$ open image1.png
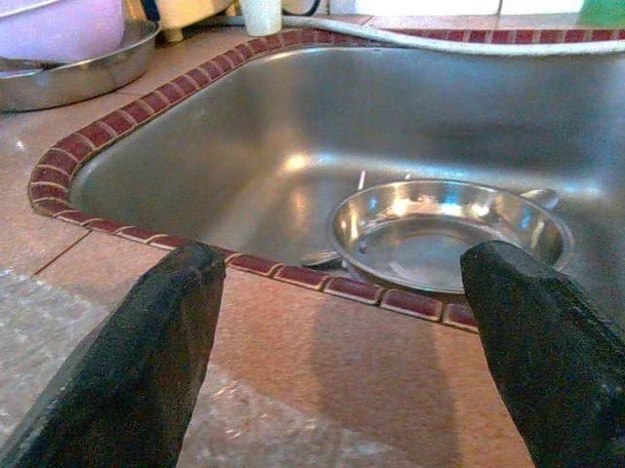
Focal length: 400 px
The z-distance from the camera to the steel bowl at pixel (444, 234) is 0.301m.
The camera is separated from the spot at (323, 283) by 0.137m.
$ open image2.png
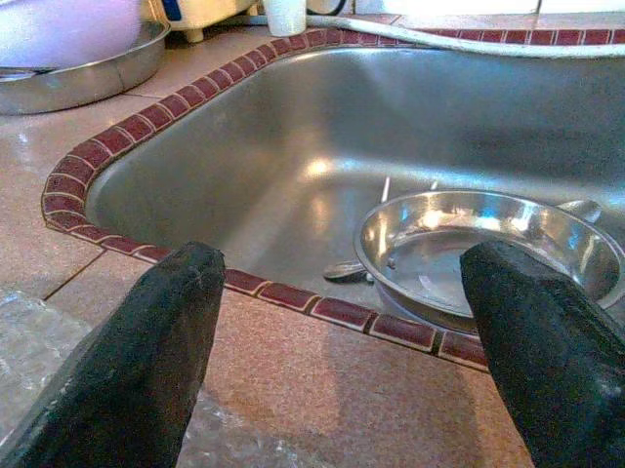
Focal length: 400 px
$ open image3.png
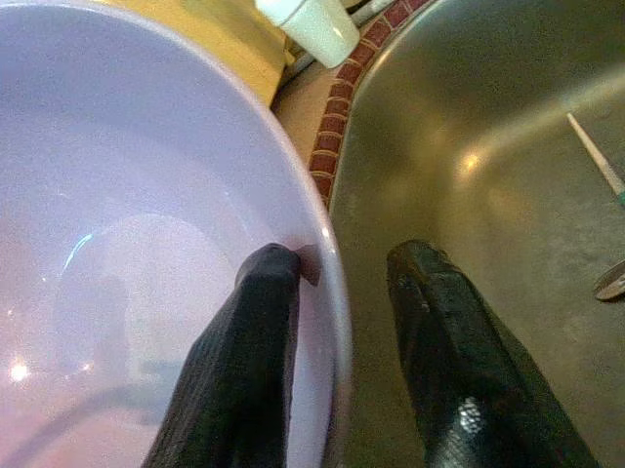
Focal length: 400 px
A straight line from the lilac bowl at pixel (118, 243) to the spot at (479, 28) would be 0.279m long.
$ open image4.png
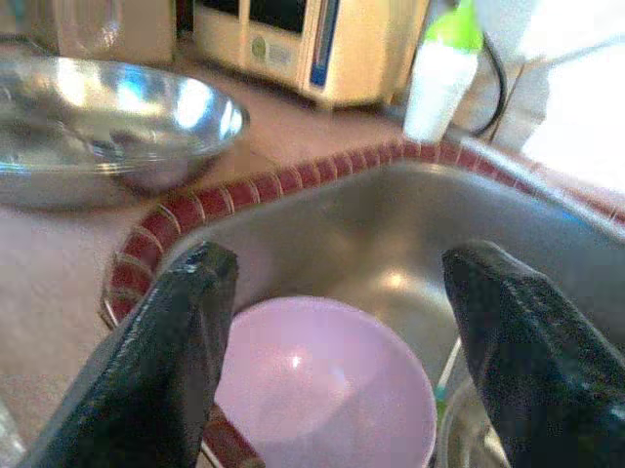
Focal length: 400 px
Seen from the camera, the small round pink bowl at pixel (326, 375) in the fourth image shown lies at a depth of 0.276m.
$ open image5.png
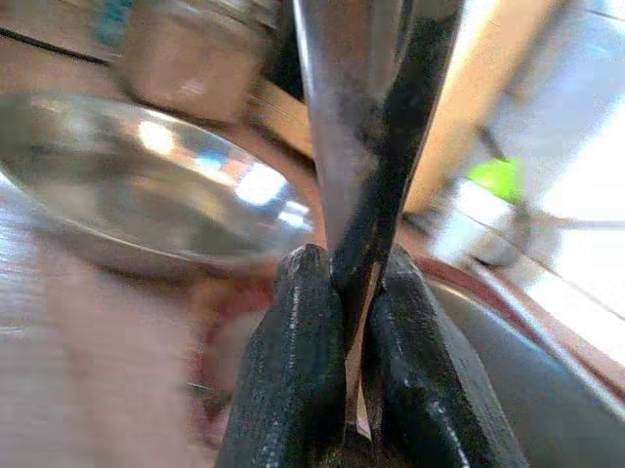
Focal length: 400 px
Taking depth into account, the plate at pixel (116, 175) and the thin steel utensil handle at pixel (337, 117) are 0.225m apart.
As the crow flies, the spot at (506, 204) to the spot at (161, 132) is 0.304m.
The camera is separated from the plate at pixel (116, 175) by 0.245m.
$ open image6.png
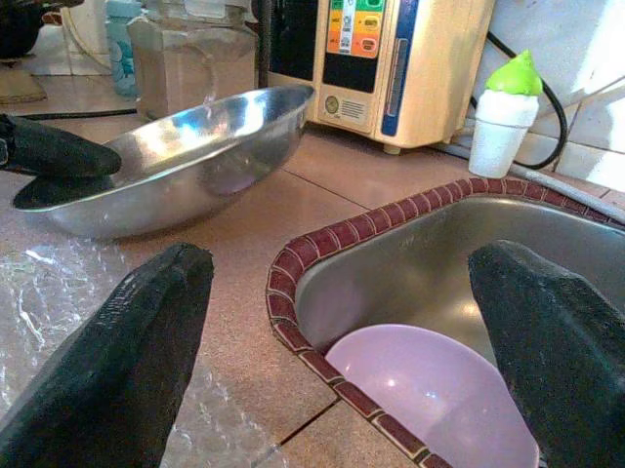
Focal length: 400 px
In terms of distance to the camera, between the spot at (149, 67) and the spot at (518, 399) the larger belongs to the spot at (149, 67).
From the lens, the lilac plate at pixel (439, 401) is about 0.290m away.
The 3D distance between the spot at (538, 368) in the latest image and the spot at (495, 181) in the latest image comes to 0.350m.
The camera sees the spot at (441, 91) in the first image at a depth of 0.378m.
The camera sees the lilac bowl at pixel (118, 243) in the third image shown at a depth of 0.131m.
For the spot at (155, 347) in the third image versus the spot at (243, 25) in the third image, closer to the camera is the spot at (155, 347) in the third image.
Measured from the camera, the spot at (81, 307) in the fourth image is 0.134m away.
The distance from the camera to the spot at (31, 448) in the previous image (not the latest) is 0.104m.
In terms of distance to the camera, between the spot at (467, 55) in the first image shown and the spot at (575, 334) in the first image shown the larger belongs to the spot at (467, 55) in the first image shown.
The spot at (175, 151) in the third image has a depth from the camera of 0.119m.
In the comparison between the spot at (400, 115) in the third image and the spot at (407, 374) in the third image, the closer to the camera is the spot at (407, 374) in the third image.
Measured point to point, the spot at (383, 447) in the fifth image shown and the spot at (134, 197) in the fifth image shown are 0.220m apart.
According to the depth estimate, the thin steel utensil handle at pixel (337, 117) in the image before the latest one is 0.060m from the camera.
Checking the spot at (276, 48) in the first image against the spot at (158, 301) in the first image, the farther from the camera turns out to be the spot at (276, 48) in the first image.
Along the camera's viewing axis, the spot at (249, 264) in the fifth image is 0.201m out.
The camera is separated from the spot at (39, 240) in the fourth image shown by 0.158m.
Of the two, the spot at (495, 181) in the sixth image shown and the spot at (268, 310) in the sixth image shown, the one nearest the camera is the spot at (268, 310) in the sixth image shown.
